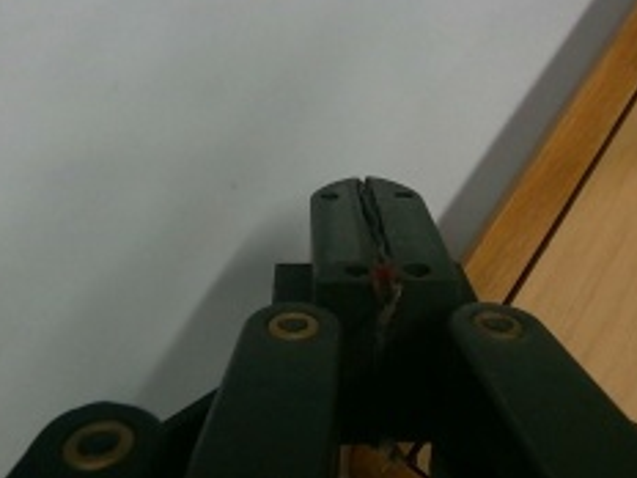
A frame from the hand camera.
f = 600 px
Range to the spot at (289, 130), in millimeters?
The spot at (289, 130) sits about 131 millimeters away.
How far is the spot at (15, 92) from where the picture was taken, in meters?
I'd estimate 0.131 meters.
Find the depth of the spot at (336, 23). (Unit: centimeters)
Somewhere near 14.0 centimeters.
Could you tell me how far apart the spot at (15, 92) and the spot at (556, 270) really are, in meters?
Just about 0.121 meters.
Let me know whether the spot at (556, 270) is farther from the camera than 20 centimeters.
No
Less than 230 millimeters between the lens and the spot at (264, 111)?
Yes
